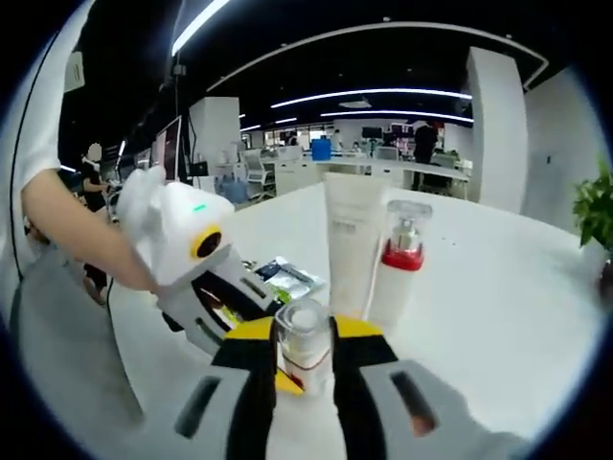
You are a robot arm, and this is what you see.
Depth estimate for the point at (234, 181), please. 3571 mm
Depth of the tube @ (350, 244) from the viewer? 177 mm
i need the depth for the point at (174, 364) 165 mm
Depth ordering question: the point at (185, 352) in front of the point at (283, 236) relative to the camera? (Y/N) Y
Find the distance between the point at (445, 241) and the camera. 415 mm
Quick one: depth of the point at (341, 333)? 84 mm
